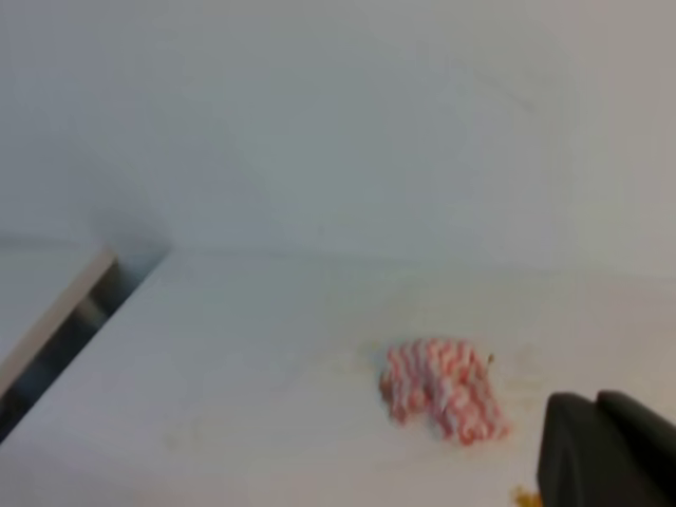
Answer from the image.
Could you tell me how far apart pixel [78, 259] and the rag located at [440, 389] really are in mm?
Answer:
I get 611 mm.
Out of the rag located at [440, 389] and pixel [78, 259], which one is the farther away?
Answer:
Pixel [78, 259] is the more distant one.
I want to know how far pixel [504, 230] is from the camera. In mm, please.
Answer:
633 mm or so.
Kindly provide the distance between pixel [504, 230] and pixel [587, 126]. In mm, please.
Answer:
It's about 138 mm.
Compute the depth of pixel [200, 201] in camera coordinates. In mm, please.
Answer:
Maybe 774 mm.
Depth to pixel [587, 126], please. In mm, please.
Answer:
Looks like 525 mm.
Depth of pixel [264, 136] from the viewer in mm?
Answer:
Roughly 662 mm.
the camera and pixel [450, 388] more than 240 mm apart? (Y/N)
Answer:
Y
